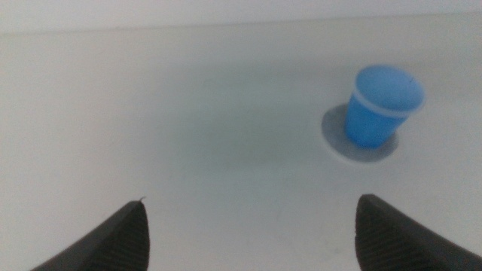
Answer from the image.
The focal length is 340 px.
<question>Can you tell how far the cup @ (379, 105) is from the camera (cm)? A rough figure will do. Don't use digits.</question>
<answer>Thirty-four centimetres.</answer>
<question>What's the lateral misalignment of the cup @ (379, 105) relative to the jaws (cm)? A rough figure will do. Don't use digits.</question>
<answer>Right: fourteen centimetres.</answer>
